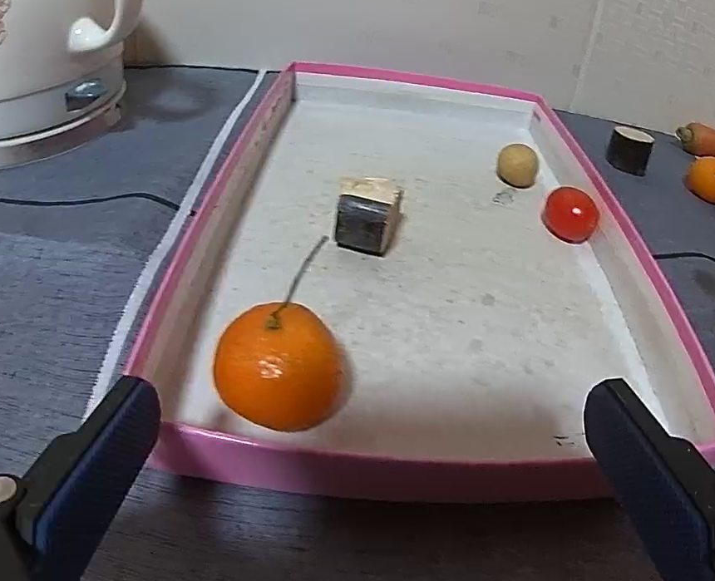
Input: Between the cut chunk at (370, 212) and the stemmed mandarin at (278, 366), how far is it?
Output: 9.1 cm
Input: Depth reading at pixel (344, 34)?
Output: 37.4 cm
Input: Say which is more distant from the camera: the stemmed mandarin at (278, 366) or pixel (458, 69).
Output: pixel (458, 69)
Input: Looking at this photo, what's the depth of the red tomato at (572, 214)?
Output: 24.0 cm
Input: Estimate how far from the lens the cut chunk at (370, 212) is.
Output: 20.7 cm
Input: i need the depth for the tan ball at (518, 164)
Output: 27.6 cm
Input: The white floral kettle at (27, 25) closer than 50 cm to the lens? Yes or no?
Output: yes
